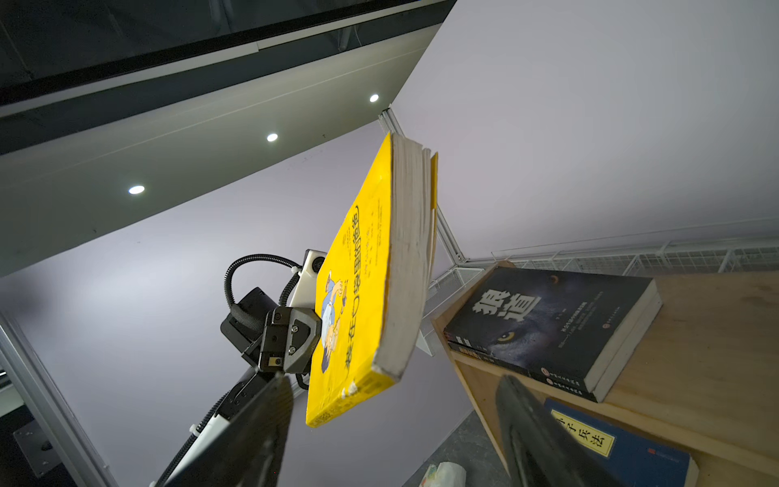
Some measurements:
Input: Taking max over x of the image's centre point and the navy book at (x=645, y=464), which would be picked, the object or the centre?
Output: The object.
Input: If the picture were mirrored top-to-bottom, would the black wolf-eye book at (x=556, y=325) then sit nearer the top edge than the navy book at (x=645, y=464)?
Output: No.
